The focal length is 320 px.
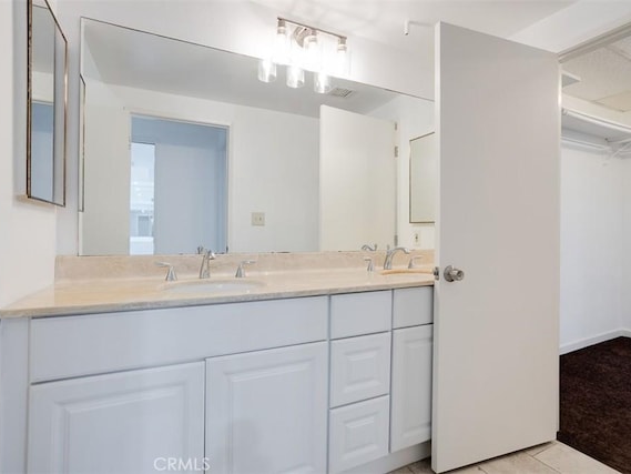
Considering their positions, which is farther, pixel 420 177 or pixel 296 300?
pixel 420 177

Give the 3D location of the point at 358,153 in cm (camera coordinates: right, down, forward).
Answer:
(28, -54, 210)

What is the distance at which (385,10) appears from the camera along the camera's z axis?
1753 millimetres

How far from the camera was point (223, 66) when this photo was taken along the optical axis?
65.9 inches

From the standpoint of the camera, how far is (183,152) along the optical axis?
1.64 metres

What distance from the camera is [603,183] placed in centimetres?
319

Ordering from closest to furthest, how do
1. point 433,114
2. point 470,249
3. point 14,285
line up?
1. point 14,285
2. point 470,249
3. point 433,114

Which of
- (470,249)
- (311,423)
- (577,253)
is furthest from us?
(577,253)

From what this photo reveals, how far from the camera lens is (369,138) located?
212 cm

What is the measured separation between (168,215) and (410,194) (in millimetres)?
1540

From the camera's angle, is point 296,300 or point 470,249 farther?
point 470,249

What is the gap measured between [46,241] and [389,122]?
1942 mm

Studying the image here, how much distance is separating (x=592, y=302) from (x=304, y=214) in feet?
10.1

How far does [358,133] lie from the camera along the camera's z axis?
2082mm

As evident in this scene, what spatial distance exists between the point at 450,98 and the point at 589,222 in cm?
265

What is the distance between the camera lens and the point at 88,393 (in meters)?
0.95

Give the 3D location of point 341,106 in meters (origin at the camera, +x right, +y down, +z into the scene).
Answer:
(0.16, -0.81, 1.99)

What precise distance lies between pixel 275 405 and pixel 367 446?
489 mm

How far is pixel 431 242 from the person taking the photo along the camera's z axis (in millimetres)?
2237

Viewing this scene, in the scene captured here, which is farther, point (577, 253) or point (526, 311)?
point (577, 253)

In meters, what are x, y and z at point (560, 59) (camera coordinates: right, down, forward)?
(1.35, -0.98, 1.75)

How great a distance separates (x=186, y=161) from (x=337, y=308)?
3.50ft

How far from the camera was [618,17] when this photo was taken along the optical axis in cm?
148
